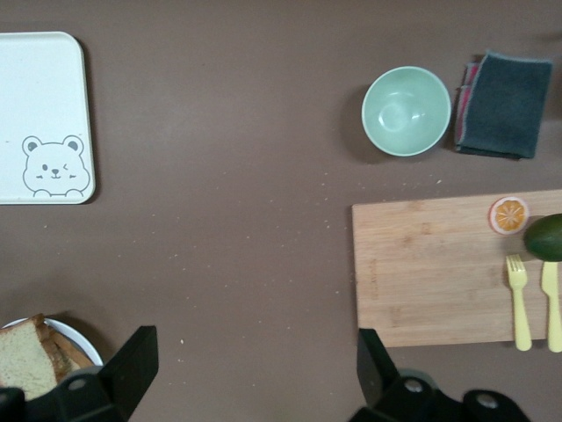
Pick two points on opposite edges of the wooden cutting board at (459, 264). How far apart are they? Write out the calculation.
Physical size ≈ 23.5 cm
Opposite edges: (456, 198), (464, 342)
Size in pixels = √((464 - 456)² + (342 - 198)²) = 144 px
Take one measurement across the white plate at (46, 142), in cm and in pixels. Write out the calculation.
Physical size ≈ 27.2 cm
Opposite edges: (47, 32), (47, 203)
Size in pixels = 203 - 32 = 171 px
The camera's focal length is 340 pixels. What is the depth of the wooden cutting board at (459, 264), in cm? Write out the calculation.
Depth = focal length · physical size / size in pixels = 340 · 23.5 / 144 = 55.5 cm
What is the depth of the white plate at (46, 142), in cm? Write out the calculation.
Depth = focal length · physical size / size in pixels = 340 · 27.2 / 171 = 54.1 cm
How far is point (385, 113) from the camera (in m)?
0.51
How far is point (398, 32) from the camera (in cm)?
50.3
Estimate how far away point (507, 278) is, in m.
0.53
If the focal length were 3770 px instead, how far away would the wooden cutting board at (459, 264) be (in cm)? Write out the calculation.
Depth = focal length · physical size / size in pixels = 3770 · 23.5 / 144 = 615.2 cm
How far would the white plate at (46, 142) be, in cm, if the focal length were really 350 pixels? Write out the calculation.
Depth = focal length · physical size / size in pixels = 350 · 27.2 / 171 = 55.7 cm
